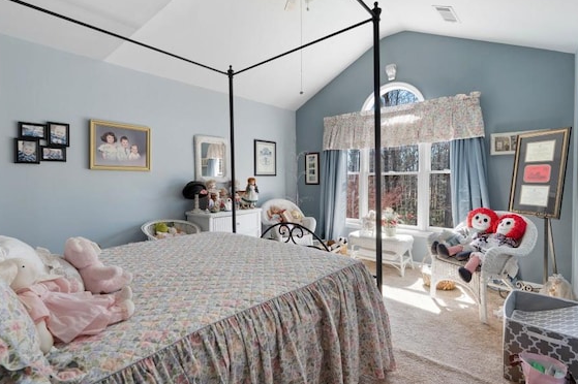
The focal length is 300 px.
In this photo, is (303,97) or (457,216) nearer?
(457,216)

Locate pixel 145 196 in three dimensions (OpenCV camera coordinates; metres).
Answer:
(-1.66, 0.05, 3.39)

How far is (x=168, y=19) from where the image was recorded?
2751 mm

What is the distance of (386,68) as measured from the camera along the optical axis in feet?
13.9

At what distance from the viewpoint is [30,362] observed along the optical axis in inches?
27.3

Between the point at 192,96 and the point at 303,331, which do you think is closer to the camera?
the point at 303,331

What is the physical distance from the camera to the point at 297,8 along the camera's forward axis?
3.24 metres

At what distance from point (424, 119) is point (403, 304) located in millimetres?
2342

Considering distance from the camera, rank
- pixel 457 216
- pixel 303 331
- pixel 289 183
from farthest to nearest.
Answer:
pixel 289 183 → pixel 457 216 → pixel 303 331

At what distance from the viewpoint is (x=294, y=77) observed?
450cm

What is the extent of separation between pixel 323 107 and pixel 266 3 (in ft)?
7.28

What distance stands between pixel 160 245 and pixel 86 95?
1.92m

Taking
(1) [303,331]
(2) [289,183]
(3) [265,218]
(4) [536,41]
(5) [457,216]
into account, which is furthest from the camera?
(2) [289,183]

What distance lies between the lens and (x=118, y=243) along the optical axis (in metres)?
3.19

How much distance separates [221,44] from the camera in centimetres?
333

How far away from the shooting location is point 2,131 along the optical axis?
7.86 feet

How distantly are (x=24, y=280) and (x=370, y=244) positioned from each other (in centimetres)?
348

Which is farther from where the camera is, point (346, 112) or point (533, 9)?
point (346, 112)

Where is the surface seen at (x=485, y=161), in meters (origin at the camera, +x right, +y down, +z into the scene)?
(2.26, -0.36, 3.60)

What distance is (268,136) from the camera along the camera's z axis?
16.1 ft

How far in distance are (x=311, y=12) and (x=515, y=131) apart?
2.62 m

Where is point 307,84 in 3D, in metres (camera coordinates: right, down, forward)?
(0.29, -1.72, 4.75)

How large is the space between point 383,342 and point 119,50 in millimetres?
3407
